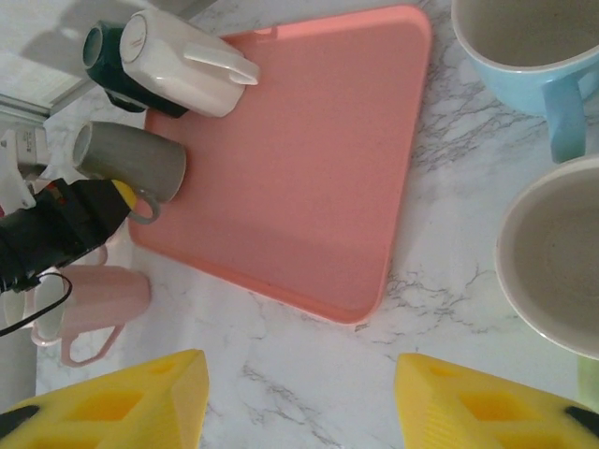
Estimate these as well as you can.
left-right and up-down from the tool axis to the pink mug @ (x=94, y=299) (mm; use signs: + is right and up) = [-239, -180]
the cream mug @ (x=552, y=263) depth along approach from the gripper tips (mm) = 135
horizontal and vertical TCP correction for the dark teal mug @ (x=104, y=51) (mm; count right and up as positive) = [-205, 80]
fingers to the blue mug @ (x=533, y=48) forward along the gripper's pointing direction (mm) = 211
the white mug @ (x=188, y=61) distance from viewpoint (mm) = 350
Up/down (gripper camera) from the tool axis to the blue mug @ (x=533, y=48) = up
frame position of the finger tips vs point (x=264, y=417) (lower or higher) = higher
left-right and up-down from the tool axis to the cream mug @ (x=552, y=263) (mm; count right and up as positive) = [160, -47]
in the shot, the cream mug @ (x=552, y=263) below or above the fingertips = above
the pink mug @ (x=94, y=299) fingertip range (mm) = 407
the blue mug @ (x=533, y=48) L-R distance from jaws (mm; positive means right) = 158
